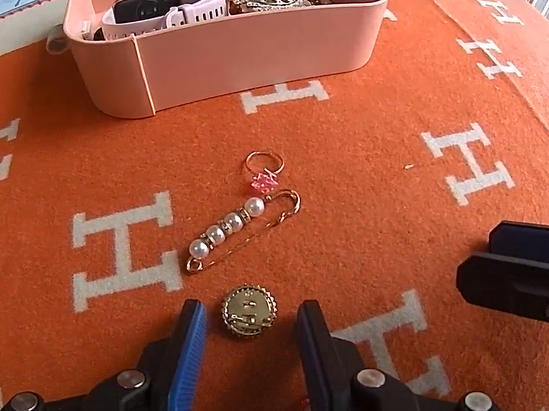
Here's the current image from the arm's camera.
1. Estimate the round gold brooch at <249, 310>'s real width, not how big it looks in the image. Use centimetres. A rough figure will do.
Roughly 2 centimetres.
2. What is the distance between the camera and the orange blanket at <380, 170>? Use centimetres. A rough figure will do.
The orange blanket at <380, 170> sits about 16 centimetres away.
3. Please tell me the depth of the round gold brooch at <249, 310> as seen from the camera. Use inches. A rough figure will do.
About 5 inches from the camera.
